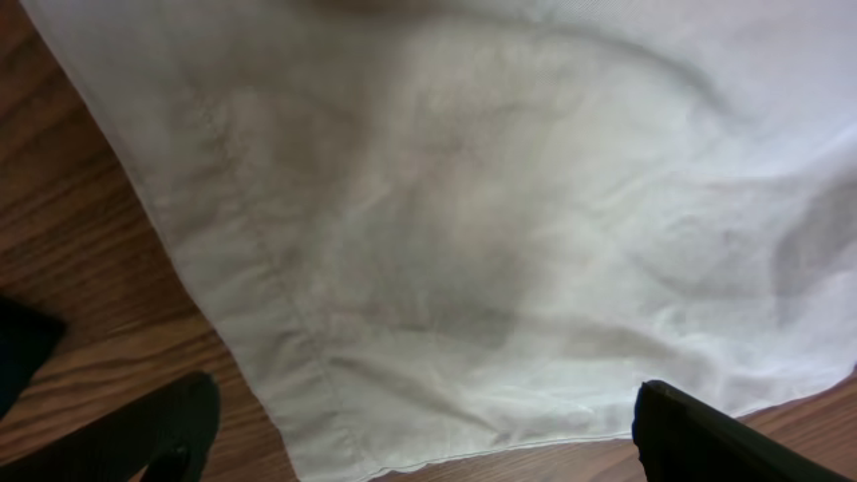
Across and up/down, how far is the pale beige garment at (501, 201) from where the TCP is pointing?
2.7 cm right, 1.5 cm up.
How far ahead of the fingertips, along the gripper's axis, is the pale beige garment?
8.0 cm.
